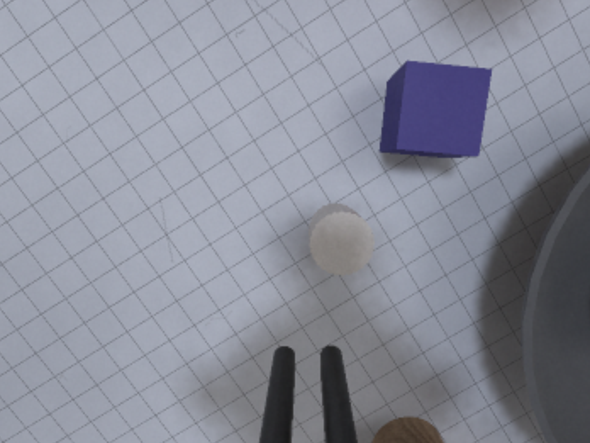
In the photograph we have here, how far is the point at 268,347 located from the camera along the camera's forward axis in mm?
156

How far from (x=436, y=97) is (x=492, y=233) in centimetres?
6.8

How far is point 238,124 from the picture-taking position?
0.141 meters

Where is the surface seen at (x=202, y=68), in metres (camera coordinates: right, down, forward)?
(-0.035, -0.060, 0.139)

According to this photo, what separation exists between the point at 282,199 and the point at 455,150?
6.8cm

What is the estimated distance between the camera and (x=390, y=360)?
155 millimetres

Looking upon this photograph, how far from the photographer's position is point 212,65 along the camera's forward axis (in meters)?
0.138

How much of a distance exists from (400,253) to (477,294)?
0.039 meters

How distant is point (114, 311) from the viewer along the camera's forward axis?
0.510 feet

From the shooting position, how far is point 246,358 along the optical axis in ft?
0.516

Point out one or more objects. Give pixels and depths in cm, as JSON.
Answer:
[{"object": "cap", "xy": [339, 240], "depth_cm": 11.9}, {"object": "bowl", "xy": [587, 342], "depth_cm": 14.6}, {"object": "cube", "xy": [434, 111], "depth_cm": 11.1}]

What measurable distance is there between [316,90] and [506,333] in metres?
0.133

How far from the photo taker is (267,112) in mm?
140

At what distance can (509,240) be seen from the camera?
14.5 cm

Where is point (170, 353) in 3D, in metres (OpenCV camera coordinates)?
(-0.054, 0.057, 0.158)
